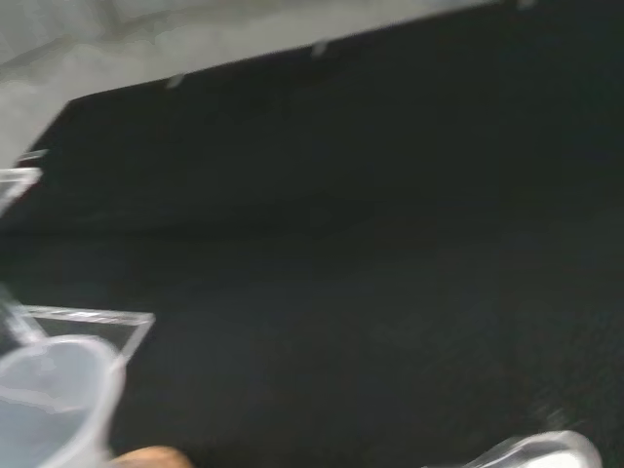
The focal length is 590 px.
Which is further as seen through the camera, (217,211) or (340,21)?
(340,21)

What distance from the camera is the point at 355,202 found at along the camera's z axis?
0.613m

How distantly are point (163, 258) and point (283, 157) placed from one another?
19.1cm

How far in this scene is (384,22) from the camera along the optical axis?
3.024 feet

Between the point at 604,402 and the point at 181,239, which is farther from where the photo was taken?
the point at 181,239

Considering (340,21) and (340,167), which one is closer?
(340,167)

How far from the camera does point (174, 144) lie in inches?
32.51

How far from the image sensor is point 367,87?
78.5 centimetres

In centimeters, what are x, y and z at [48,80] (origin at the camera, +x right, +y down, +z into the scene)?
(-50.9, -29.6, 114.8)

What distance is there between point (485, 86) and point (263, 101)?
11.99 inches

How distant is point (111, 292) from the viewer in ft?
2.026

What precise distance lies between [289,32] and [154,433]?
0.761 metres

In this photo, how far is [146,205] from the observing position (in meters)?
0.727

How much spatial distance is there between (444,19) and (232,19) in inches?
15.51

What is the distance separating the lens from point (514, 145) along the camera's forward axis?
60.5 centimetres

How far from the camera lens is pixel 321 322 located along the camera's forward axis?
50.6cm

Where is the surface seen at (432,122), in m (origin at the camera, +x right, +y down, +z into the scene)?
(0.134, -0.129, 0.680)

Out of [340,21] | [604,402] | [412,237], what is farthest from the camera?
[340,21]

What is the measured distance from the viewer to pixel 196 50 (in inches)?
42.72

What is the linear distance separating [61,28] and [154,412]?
0.897 m

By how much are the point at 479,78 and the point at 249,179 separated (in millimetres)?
302

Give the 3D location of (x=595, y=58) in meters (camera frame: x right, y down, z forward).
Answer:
(0.316, -0.199, 0.678)

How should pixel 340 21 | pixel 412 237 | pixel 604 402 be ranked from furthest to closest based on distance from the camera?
pixel 340 21
pixel 412 237
pixel 604 402
